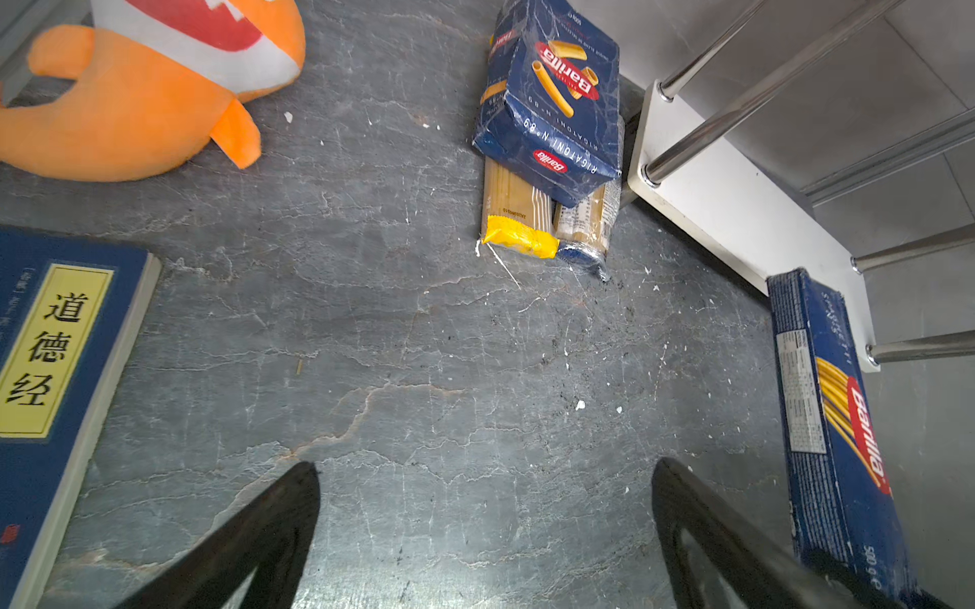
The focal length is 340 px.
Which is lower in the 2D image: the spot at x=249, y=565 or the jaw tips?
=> the spot at x=249, y=565
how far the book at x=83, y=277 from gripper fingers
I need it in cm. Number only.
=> 27.7
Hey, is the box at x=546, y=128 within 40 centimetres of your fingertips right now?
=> yes
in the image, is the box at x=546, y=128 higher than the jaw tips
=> yes
